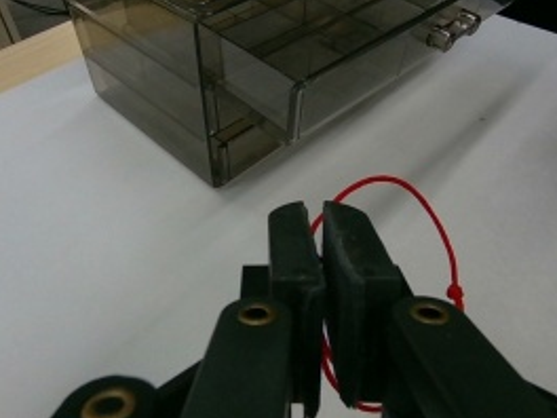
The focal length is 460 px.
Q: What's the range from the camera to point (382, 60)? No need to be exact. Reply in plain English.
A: From where the picture was taken, point (382, 60) is about 21 cm away.
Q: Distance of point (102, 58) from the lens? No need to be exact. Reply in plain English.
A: From the look of it, point (102, 58) is 29 cm from the camera.
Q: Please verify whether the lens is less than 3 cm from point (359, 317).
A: No.
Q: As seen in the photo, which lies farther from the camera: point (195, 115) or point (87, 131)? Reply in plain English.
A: Ranking point (195, 115) and point (87, 131) by depth, the farther comes out as point (87, 131).
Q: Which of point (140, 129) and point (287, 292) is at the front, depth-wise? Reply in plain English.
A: Checking point (140, 129) against point (287, 292), the one with less depth is point (287, 292).
